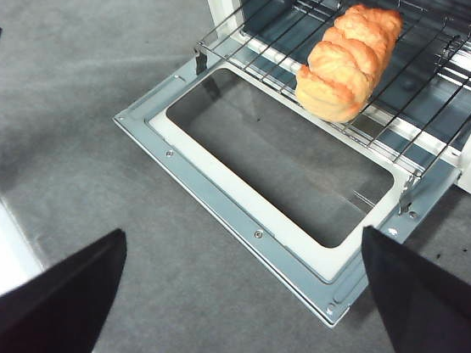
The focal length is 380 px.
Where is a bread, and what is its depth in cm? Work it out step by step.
Location: (349, 60)
Endpoints: (314, 113), (381, 9)
Span in pixels = √((381 - 314)² + (113 - 9)²) = 124 px
Physical span ≈ 10.2 cm
Depth = focal length × physical span / span in pixels = 380 × 10.2 / 124 = 31.3 cm
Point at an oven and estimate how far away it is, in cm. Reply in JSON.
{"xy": [294, 182], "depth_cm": 37.9}
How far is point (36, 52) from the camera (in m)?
0.567
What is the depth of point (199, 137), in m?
0.432
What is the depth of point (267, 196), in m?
0.377
